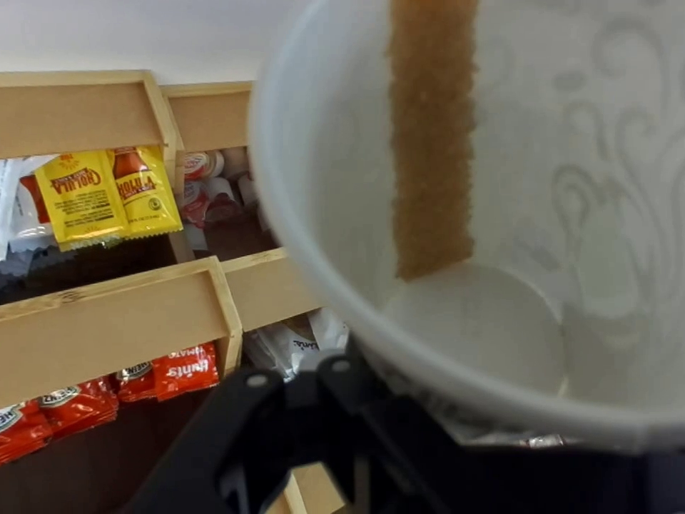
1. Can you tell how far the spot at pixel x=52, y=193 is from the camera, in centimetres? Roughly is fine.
About 32 cm.
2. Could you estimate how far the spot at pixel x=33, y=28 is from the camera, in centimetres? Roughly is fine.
About 29 cm.
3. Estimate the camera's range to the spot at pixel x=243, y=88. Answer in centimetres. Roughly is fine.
About 40 cm.
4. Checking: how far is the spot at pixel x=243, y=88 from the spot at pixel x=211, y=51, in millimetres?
About 48 mm.
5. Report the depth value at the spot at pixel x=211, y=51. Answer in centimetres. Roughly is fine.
About 36 cm.
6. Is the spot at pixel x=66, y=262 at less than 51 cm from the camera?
Yep.
